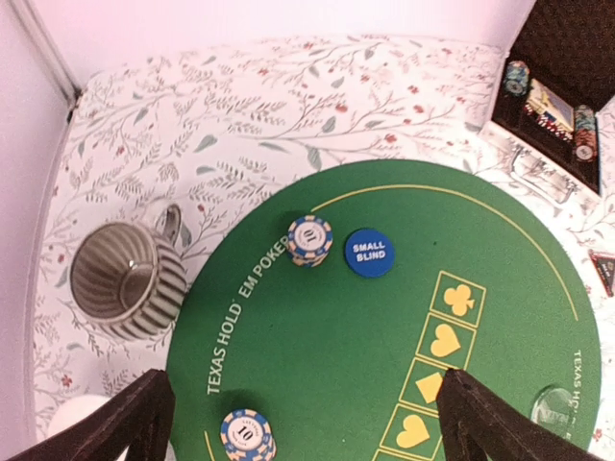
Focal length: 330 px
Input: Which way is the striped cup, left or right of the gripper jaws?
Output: left
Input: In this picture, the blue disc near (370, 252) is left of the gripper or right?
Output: right
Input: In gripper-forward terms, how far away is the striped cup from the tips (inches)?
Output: 6.8in
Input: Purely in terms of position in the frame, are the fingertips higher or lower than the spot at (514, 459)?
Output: higher
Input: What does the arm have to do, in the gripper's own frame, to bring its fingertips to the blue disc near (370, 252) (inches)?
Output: right by 2.4in, down by 2.7in and forward by 8.2in
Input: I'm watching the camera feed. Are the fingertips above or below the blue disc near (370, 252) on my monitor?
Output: below
